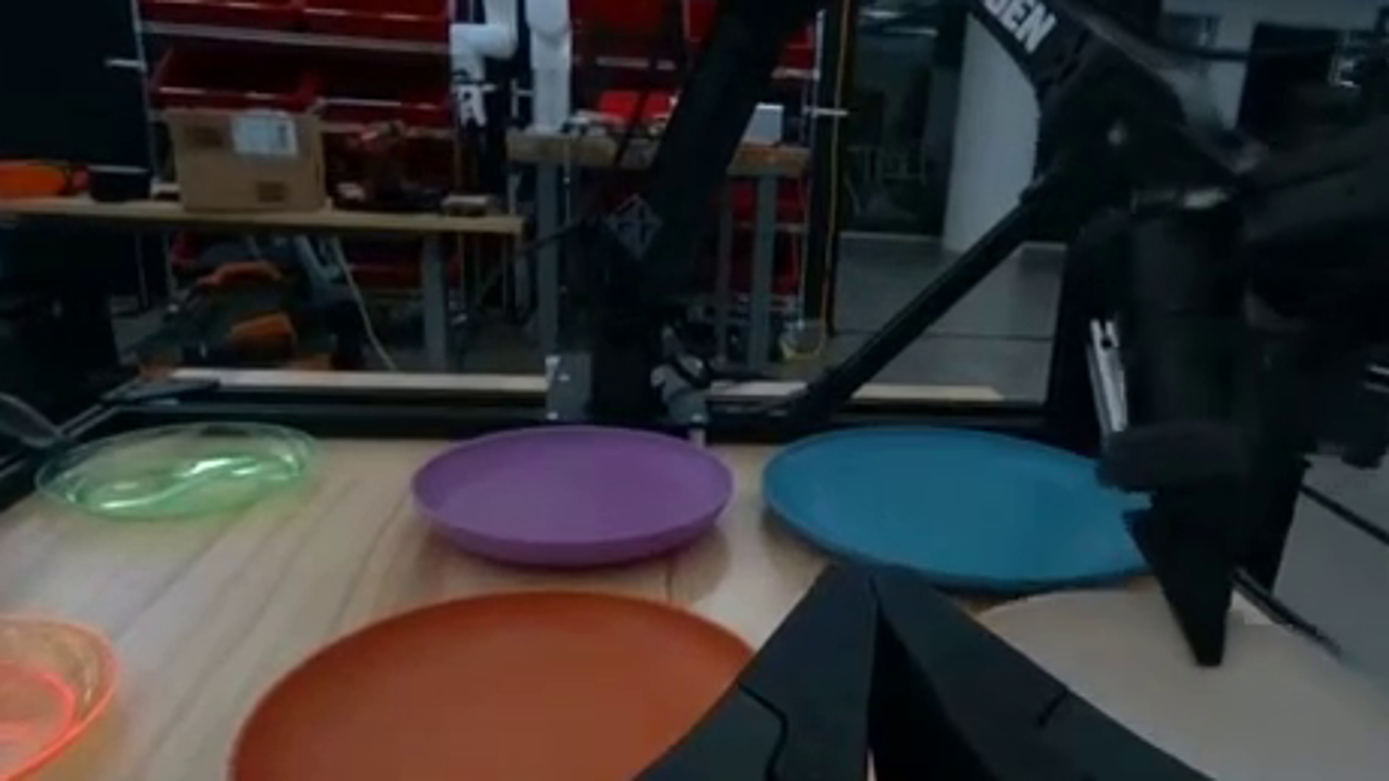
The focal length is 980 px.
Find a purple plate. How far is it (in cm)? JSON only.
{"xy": [549, 499], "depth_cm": 64.1}
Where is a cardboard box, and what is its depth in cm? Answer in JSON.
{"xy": [248, 152], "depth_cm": 293.9}
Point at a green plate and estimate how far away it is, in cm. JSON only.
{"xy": [179, 471], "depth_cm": 63.9}
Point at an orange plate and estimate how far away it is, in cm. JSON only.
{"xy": [507, 695], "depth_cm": 42.6}
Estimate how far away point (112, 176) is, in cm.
312.5
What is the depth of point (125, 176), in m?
3.140
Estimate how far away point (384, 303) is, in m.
3.498
